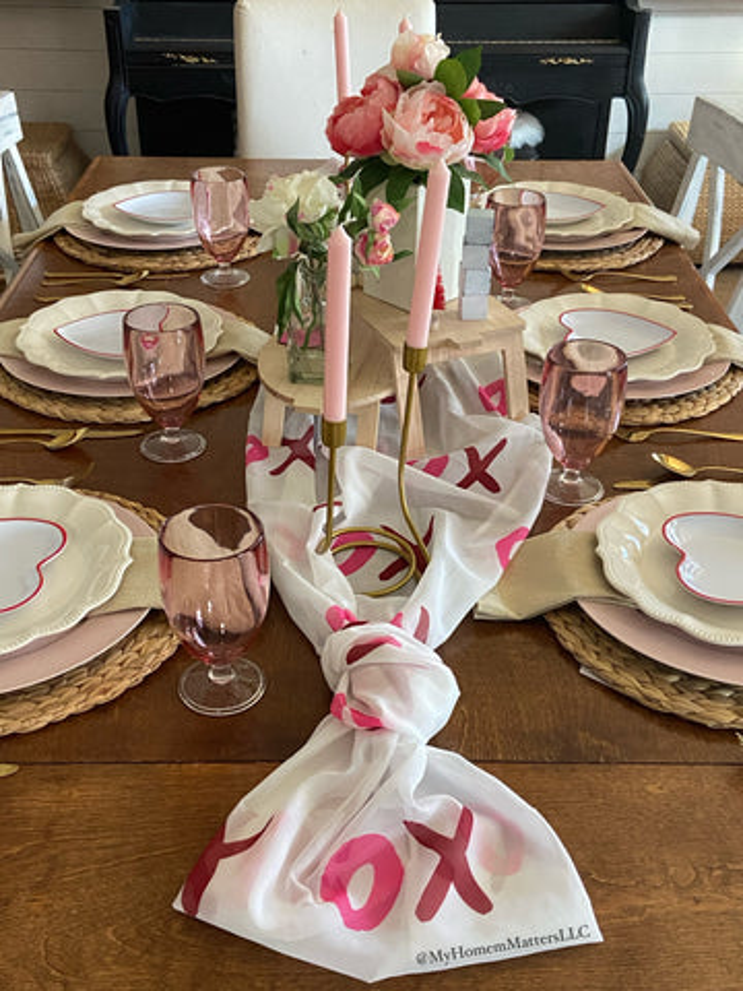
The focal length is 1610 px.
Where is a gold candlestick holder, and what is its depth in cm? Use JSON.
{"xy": [376, 531], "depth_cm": 174.0}
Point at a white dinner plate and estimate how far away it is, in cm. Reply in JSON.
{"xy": [100, 327], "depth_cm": 213.9}
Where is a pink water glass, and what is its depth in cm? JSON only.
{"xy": [215, 601], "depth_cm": 147.0}
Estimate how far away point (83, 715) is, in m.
1.520
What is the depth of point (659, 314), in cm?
218.9
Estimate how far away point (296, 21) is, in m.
2.968
